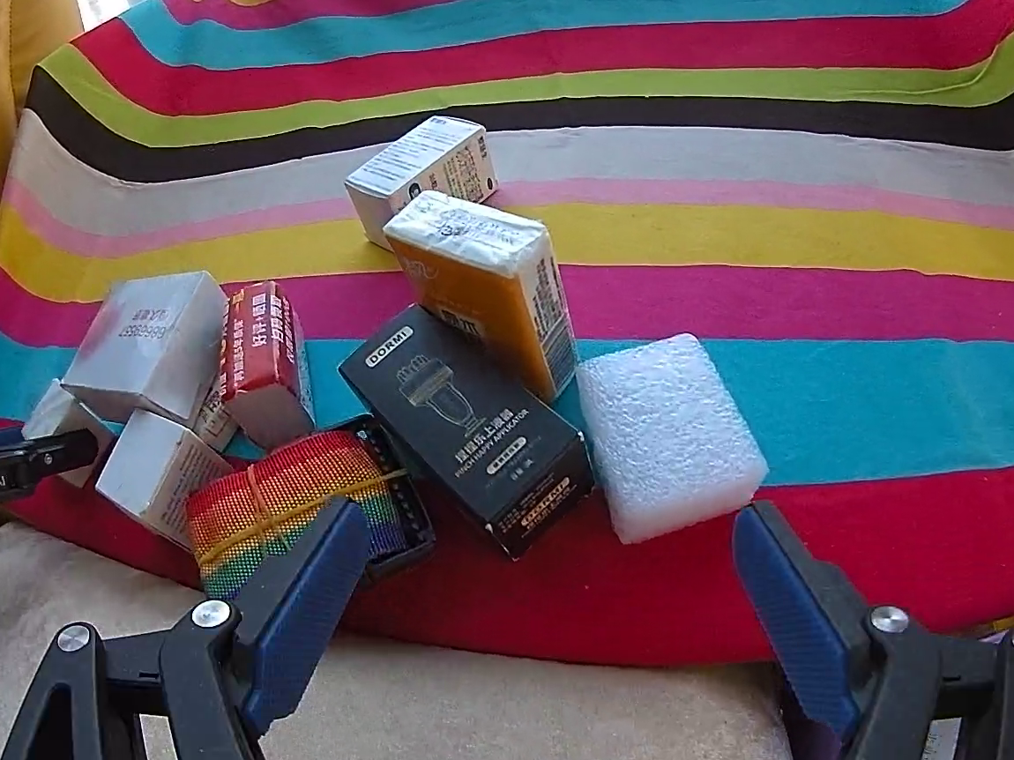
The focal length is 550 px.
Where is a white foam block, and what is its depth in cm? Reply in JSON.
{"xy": [668, 432], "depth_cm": 16.3}
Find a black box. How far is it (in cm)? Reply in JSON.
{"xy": [468, 424], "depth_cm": 16.0}
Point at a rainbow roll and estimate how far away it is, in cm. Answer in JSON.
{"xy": [292, 513], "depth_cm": 15.2}
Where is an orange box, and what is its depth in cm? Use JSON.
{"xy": [491, 285], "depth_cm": 15.4}
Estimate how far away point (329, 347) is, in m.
0.239
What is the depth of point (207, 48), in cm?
42.1
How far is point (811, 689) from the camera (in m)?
0.068
